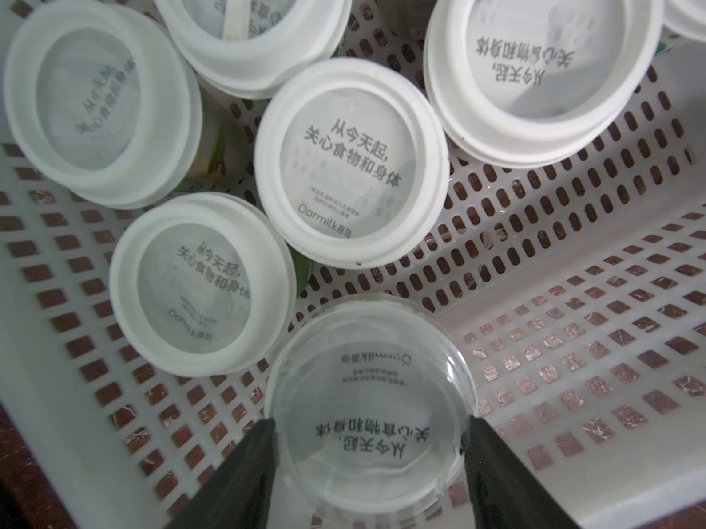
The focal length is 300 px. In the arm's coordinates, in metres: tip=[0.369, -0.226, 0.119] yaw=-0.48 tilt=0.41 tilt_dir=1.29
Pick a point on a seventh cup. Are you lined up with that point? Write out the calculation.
Seventh cup: pixel (372, 401)
Going straight down, the gripper lands at: (368, 430)
Gap right in the image: about 0.002 m
Gap up in the image: about 0.013 m
Image right, in the arm's axes = (cos(yaw), sin(yaw)) = (cos(-0.48), sin(-0.48)) = (0.887, -0.462)
Image up, in the arm's axes = (-sin(yaw), cos(yaw)) = (0.462, 0.887)
Move = gap right * image right + gap up * image up = 0.002 * (0.887, -0.462) + 0.013 * (0.462, 0.887) = (0.008, 0.011) m
Goal = tip + move = (0.369, -0.226) + (0.008, 0.011) = (0.377, -0.215) m
Distance to move = sqrt(0.008^2 + 0.011^2) = 0.014 m
Lined up (within 0.02 m)? 0.014 < 0.02, so yes
